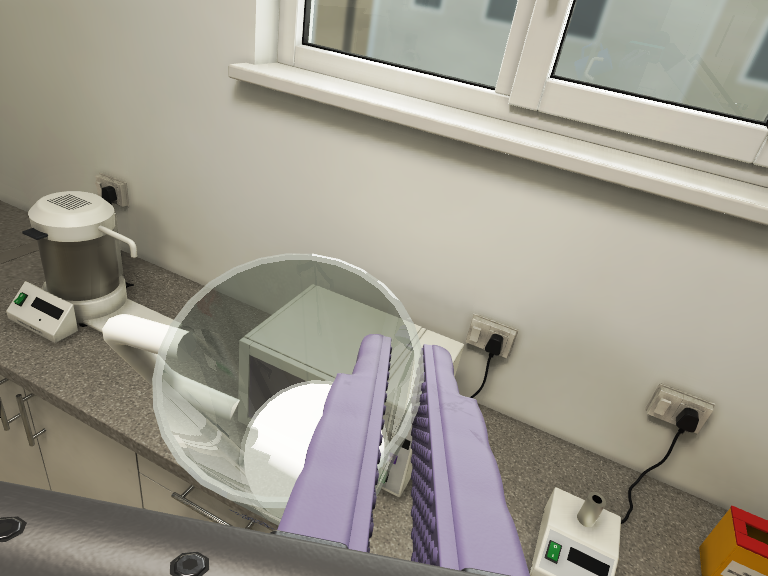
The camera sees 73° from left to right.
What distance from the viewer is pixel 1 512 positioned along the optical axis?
68 millimetres

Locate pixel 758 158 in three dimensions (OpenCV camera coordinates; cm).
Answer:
(66.8, -23.1, 91.9)

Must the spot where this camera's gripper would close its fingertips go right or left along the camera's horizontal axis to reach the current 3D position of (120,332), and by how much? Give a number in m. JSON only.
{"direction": "left", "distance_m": 0.108}

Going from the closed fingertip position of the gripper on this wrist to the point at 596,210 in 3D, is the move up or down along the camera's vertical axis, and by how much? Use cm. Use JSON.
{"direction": "up", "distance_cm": 18.4}

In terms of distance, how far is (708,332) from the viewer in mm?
1017

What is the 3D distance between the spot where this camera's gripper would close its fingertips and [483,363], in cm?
110.3

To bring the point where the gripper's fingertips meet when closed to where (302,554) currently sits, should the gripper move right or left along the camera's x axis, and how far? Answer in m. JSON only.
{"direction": "left", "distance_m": 0.018}

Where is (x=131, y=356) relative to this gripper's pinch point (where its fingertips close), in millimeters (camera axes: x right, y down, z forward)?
(-114, -3, 12)

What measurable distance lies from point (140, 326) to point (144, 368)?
4.3 cm

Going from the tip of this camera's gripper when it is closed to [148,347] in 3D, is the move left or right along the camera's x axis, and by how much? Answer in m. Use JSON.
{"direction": "left", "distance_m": 0.096}

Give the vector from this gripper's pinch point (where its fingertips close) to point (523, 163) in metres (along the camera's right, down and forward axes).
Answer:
(0.272, -0.281, 0.827)

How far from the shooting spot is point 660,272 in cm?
100.8

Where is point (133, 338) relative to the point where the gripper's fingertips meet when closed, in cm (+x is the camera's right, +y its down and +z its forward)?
(-10.2, -1.3, -1.1)

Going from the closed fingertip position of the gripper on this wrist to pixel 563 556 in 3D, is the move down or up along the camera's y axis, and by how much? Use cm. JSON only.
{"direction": "down", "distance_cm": 45.0}

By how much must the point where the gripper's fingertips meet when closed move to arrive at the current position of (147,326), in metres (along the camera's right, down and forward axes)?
(-0.097, -0.017, -0.010)

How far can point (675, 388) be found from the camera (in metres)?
1.092

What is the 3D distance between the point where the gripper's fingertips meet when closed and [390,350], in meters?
0.015

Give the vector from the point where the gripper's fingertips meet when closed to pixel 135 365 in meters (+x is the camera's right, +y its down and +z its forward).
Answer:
(-0.116, 0.002, 0.020)
